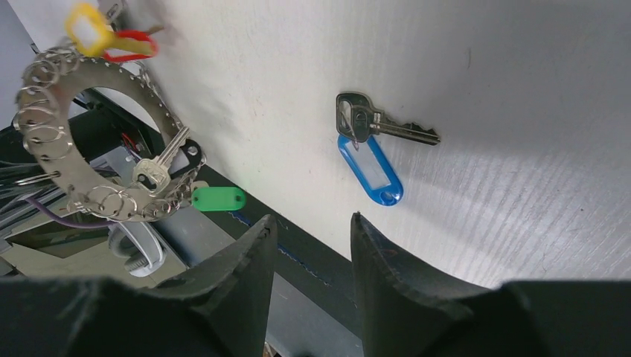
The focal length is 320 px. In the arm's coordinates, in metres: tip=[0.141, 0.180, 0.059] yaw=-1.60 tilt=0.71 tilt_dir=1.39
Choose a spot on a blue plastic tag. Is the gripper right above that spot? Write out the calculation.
Blue plastic tag: pixel (369, 163)
Spot straight below the gripper: (361, 174)
Gap right in the image ≈ 0.003 m
Gap up in the image ≈ 0.008 m
Image right, in the arm's axes = (cos(yaw), sin(yaw)) = (cos(-1.60), sin(-1.60)) = (-0.029, -1.000)
Image up, in the arm's axes = (-sin(yaw), cos(yaw)) = (1.000, -0.029)
Move = gap right · image right + gap up · image up = 0.003 · (-0.029, -1.000) + 0.008 · (1.000, -0.029) = (0.008, -0.003) m
Goal = tip + move = (0.141, 0.180) + (0.008, -0.003) = (0.149, 0.177) m
Length of the move = √(0.008² + (-0.003)²) = 0.009 m
Lined up (within 0.02 m)? 0.009 < 0.02, so yes
